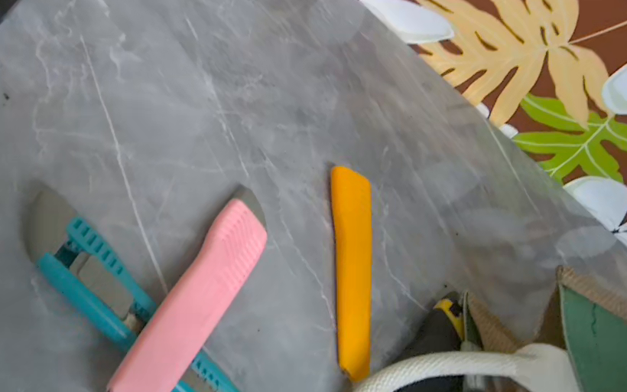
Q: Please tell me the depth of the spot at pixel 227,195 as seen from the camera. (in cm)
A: 33.4 centimeters
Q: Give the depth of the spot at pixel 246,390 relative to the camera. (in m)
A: 0.293 meters
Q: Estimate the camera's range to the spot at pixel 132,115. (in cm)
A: 30.0 centimeters
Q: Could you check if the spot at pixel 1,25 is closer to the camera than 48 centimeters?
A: yes
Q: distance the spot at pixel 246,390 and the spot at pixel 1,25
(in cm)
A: 23.6 centimeters
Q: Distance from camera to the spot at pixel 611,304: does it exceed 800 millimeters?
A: no
